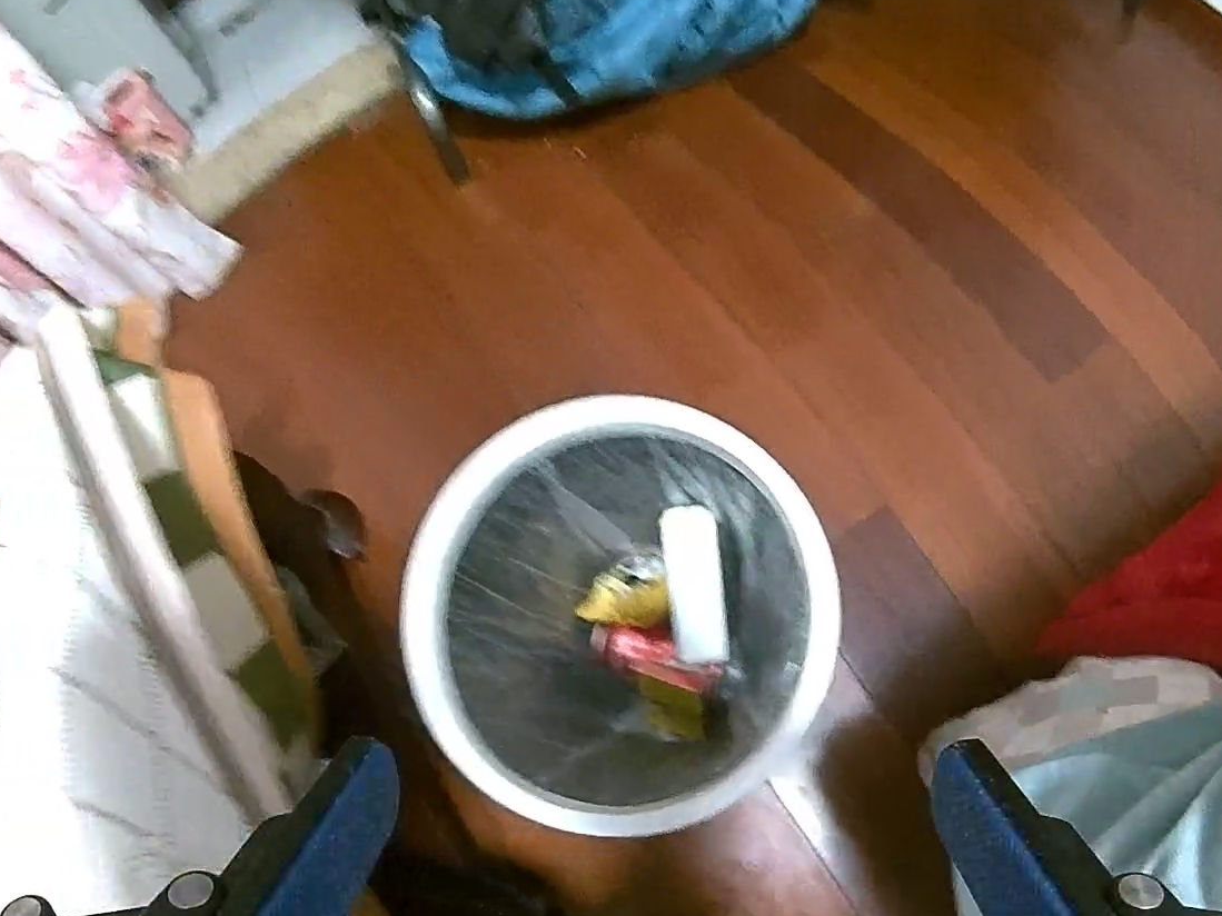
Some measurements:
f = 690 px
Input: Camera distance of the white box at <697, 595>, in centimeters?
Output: 49.9 centimeters
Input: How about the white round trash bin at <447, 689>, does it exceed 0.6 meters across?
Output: no
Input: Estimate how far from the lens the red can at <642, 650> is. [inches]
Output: 21.8 inches
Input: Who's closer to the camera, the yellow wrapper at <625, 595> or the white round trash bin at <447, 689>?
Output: the white round trash bin
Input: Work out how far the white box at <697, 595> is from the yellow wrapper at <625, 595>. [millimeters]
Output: 82 millimeters
